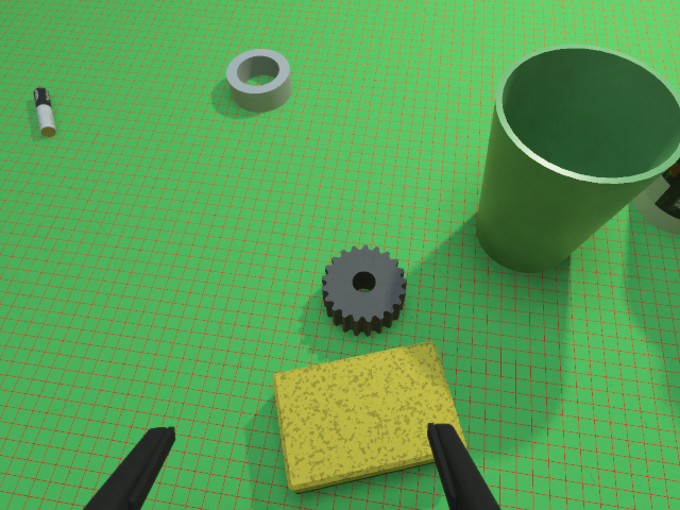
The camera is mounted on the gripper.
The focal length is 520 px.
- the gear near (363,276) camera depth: 0.303m
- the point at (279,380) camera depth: 0.265m
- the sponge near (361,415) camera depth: 0.255m
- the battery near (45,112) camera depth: 0.383m
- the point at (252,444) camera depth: 0.275m
